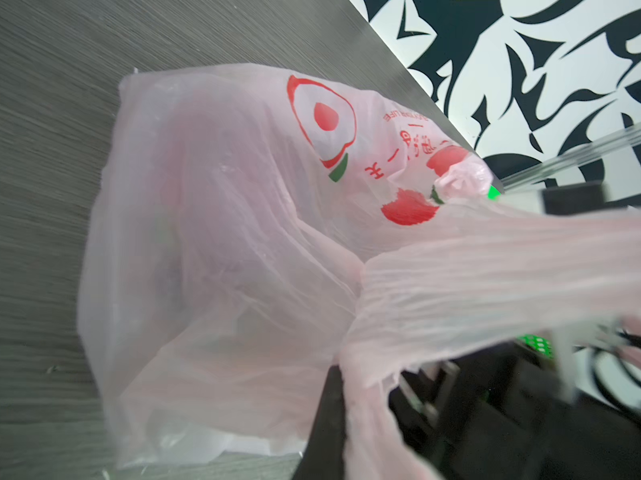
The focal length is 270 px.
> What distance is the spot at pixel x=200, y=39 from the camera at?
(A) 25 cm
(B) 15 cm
(A)
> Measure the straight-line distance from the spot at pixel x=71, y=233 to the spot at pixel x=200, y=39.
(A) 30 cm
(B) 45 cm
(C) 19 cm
(C)
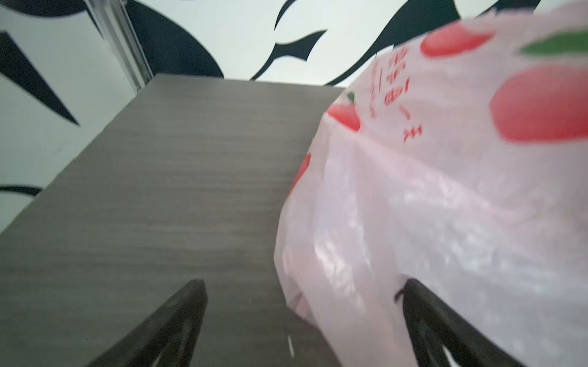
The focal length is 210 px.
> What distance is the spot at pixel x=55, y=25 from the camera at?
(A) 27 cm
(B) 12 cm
(A)
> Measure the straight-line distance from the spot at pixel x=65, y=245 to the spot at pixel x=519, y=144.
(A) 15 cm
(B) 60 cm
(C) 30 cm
(C)
